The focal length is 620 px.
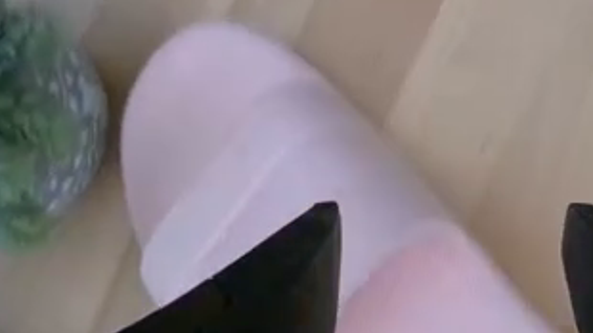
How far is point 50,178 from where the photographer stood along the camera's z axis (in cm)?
24.5

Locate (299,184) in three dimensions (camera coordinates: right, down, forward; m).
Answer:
(0.001, 0.005, 0.196)

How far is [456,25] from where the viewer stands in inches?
9.14

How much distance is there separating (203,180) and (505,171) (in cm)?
10.9

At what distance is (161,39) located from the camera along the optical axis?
0.273m

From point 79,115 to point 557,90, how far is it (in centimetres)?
18.2

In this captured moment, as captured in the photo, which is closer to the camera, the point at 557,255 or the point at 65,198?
the point at 557,255

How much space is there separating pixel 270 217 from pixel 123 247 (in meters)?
0.101

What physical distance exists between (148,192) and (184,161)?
0.066 feet

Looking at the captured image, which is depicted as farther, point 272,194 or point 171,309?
point 272,194

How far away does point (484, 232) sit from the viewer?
0.226m

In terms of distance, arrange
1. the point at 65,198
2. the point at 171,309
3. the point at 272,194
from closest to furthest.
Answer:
1. the point at 171,309
2. the point at 272,194
3. the point at 65,198

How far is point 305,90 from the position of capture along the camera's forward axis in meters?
0.223

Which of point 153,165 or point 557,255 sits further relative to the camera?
point 153,165

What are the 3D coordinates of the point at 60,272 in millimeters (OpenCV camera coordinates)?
(-99, 45, 283)

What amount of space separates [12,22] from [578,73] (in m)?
0.191

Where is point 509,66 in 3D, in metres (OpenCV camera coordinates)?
(0.081, -0.038, 0.225)

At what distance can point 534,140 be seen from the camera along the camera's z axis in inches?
8.69

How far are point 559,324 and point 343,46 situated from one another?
0.437 ft

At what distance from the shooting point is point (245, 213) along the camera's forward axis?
0.202 meters

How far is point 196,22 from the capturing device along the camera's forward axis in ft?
0.880

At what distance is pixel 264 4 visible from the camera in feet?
0.848

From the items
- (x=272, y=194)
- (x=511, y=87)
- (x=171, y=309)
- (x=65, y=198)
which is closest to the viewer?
(x=171, y=309)
